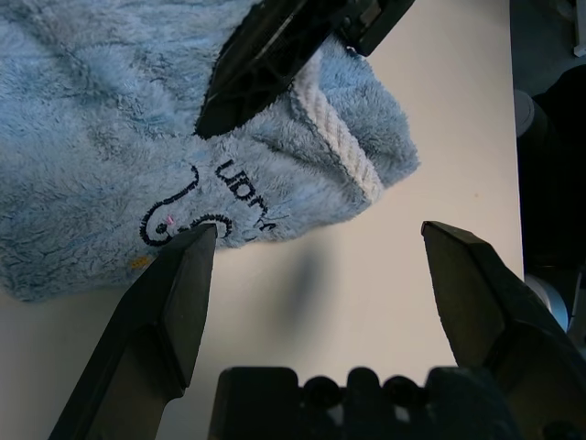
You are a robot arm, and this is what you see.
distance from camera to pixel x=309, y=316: 161 millimetres.
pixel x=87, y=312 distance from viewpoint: 127 millimetres.
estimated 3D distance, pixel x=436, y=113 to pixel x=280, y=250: 141 millimetres.
